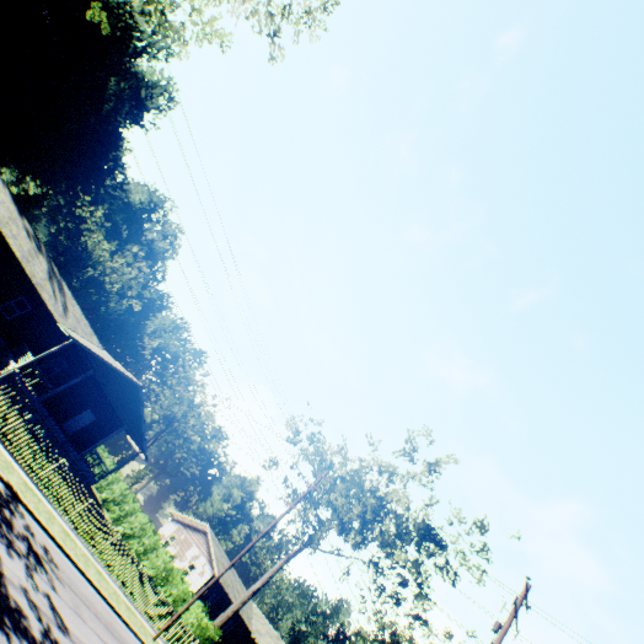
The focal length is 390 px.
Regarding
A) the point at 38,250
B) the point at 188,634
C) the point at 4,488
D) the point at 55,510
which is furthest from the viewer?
the point at 38,250

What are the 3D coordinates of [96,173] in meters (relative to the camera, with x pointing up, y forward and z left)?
(22.29, 58.12, 34.14)

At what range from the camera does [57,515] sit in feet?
50.9

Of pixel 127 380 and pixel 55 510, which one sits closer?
pixel 55 510

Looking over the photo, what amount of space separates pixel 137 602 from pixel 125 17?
60037 millimetres

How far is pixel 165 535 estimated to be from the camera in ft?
145

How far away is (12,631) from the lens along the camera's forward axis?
719cm

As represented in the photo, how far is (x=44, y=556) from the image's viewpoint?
11530 mm

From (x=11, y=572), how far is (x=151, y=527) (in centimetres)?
2570

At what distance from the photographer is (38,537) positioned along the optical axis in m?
12.1

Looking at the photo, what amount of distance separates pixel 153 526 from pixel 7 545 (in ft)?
81.9

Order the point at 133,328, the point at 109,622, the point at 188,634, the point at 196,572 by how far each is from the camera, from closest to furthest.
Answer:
1. the point at 109,622
2. the point at 188,634
3. the point at 196,572
4. the point at 133,328

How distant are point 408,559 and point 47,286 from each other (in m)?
34.6

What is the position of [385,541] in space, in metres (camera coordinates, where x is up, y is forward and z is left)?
(-17.31, 31.19, -4.89)

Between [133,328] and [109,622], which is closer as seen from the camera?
[109,622]

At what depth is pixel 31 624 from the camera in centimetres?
802

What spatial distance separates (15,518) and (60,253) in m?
72.1

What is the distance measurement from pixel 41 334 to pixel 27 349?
236 centimetres

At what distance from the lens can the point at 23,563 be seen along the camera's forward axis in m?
9.66

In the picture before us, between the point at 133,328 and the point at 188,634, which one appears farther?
the point at 133,328

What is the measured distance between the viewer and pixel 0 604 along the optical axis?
737 cm

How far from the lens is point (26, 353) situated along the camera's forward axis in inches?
998

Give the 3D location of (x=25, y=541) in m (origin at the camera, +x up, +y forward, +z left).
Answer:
(-6.14, 10.72, 8.33)
